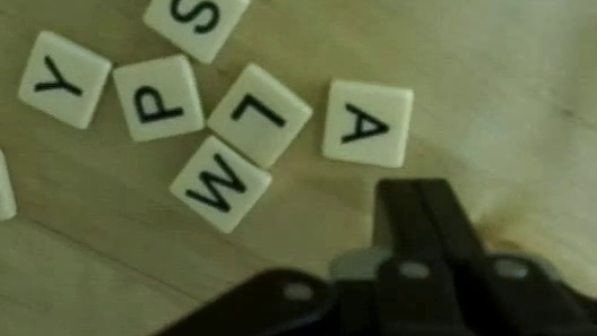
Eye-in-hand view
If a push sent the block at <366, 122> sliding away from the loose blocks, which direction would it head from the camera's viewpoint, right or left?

right

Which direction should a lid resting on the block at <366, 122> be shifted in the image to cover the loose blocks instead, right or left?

left

